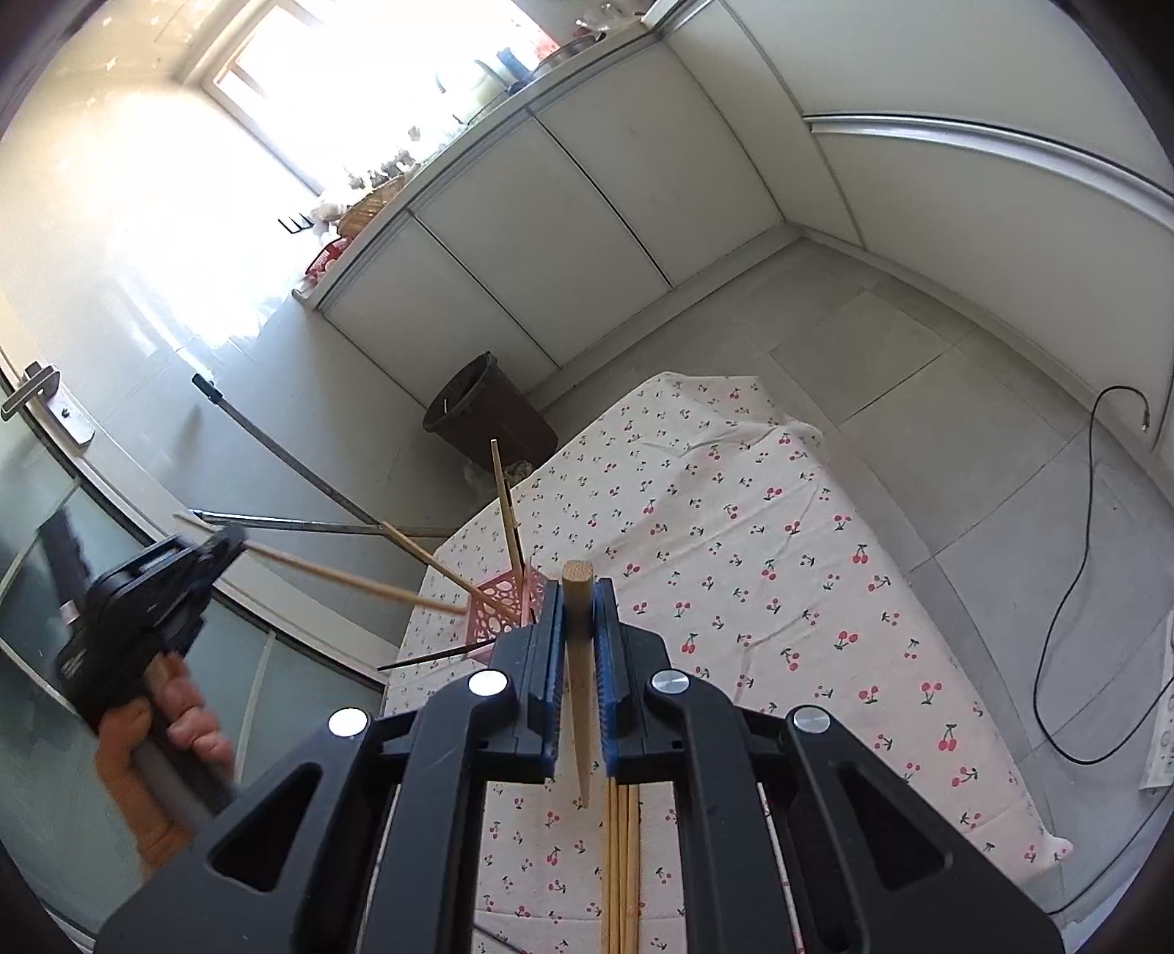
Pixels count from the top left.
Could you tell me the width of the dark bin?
8.6 inches
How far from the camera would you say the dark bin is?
41.3 inches
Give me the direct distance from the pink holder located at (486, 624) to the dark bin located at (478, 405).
29.4 inches
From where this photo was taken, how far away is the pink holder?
15.3 inches
